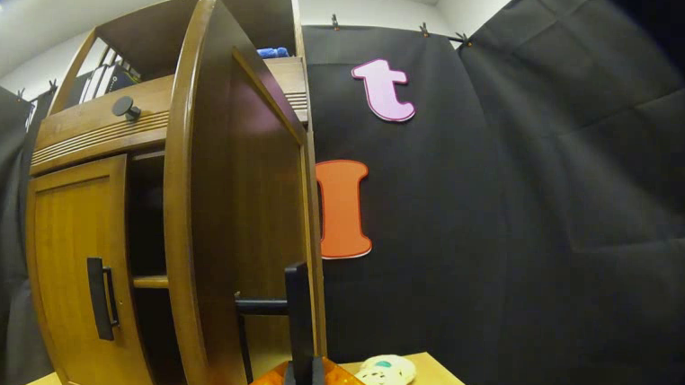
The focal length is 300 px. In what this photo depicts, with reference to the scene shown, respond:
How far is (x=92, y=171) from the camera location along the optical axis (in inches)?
13.47

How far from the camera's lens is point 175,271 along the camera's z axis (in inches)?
4.33

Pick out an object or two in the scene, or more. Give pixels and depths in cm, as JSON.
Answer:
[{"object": "small soft toy", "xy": [386, 375], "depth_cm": 50.6}]

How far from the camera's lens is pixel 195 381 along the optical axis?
9.7 centimetres

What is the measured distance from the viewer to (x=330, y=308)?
2.711 ft

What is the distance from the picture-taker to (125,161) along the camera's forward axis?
1.175 feet

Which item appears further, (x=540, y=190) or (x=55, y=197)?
(x=540, y=190)

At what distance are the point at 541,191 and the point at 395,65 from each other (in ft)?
2.375

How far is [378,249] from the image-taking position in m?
0.864

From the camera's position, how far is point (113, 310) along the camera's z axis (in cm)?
30.2

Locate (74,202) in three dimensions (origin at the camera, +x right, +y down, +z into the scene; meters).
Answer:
(-0.443, -0.007, 0.327)

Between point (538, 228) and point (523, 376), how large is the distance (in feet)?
1.803

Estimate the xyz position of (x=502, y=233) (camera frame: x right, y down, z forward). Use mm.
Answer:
(556, 133, 871)

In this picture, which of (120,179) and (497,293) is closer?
(120,179)

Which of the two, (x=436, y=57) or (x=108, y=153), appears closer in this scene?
(x=108, y=153)

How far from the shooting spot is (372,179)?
2.962 ft

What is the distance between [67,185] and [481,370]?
130.0cm

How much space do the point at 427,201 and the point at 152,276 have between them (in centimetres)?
79.4
